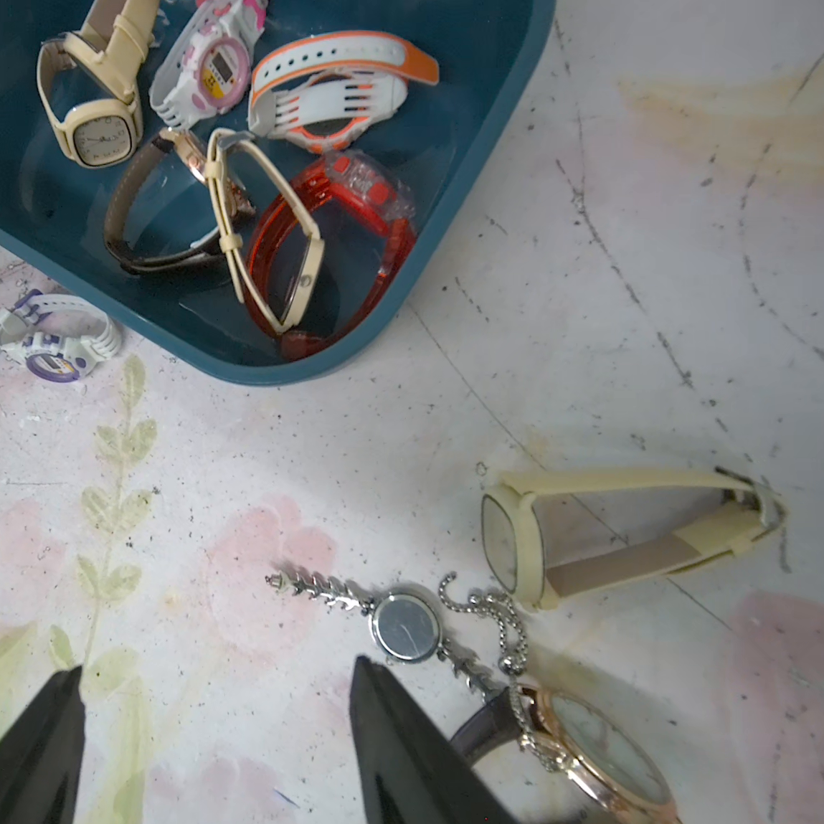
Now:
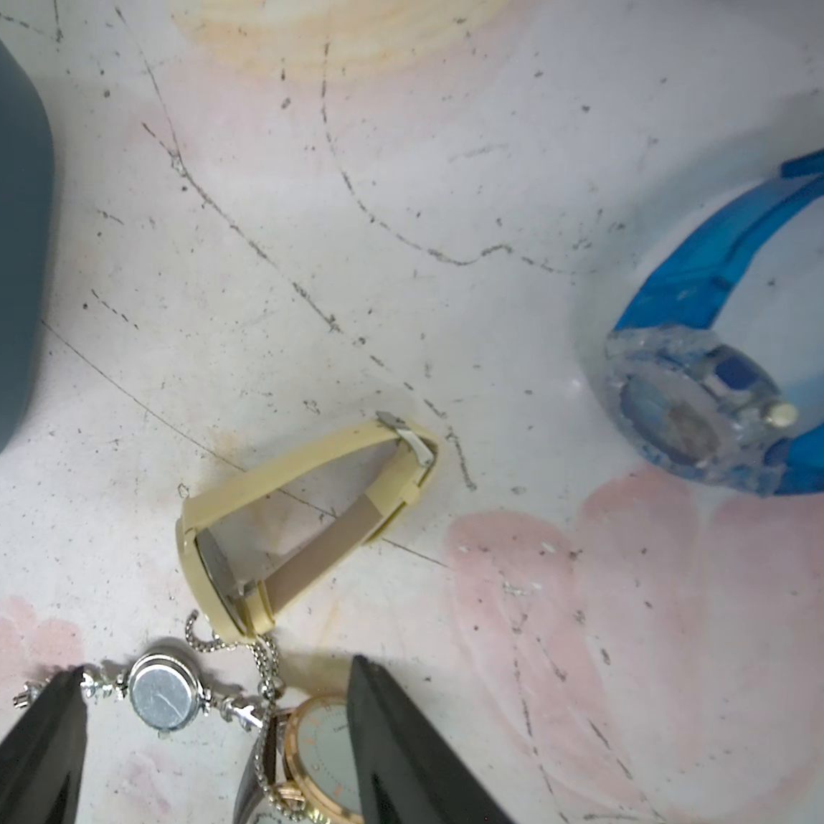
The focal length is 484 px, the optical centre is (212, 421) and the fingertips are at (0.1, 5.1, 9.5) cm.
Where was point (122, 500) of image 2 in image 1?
[419, 456]
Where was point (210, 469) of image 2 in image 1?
[514, 459]
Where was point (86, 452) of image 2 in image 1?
[399, 405]
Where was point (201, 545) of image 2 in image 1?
[534, 509]
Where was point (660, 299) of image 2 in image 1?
out of view
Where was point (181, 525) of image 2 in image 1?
[503, 489]
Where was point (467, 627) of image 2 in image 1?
[734, 692]
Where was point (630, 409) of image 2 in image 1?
out of view
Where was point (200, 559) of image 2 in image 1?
[534, 520]
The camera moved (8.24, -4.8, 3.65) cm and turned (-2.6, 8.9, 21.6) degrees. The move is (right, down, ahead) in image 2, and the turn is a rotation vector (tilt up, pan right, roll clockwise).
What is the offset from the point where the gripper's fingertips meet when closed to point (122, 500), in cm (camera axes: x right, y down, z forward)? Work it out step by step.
In image 1: (419, 456)
Lens distortion: small
Without the rotation = (419, 456) rotated by (2.6, -8.9, -21.6) degrees = (331, 372)
Disparity in x = 331 - 122 = 209 px
Pixels from centre = 331 - 212 = 119 px
Depth = (focal length * move right - pixels from centre * move ahead) / disparity = (484 * 8.24 - 119 * 3.65) / 209 = (3988.16 - 434.35) / 209 = 3553.81 / 209 = 17.0 cm
Right of the camera: about -3.1 cm
Down from the camera: about 2.6 cm
Offset = (right, down, depth) - fingertips = (-3.1, 2.6, 17.0) - (0.1, 5.1, 9.5) = (-3.2, -2.5, 7.5) cm
Between the fingers? no
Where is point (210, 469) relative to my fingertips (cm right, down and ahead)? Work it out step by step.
In image 1: (514, 459)
Lens distortion: small
Without the rotation = (514, 459) rotated by (2.6, -8.9, -21.6) degrees = (410, 344)
Disparity in x = 410 - 210 = 200 px
Pixels from centre = 410 - 212 = 198 px
Depth = (focal length * move right - pixels from centre * move ahead) / disparity = (484 * 8.24 - 198 * 3.65) / 200 = (3988.16 - 722.7) / 200 = 3265.46 / 200 = 16.3 cm
Right of the camera = (x - centre x) * depth / focal length = (210 - 212) * 16.3 / 484 = -0.1 cm
Down from the camera = (y - centre y) * depth / focal length = (469 - 421) * 16.3 / 484 = 1.6 cm
Offset = (right, down, depth) - fingertips = (-0.1, 1.6, 16.3) - (0.1, 5.1, 9.5) = (-0.2, -3.5, 6.8) cm
Between the fingers? no
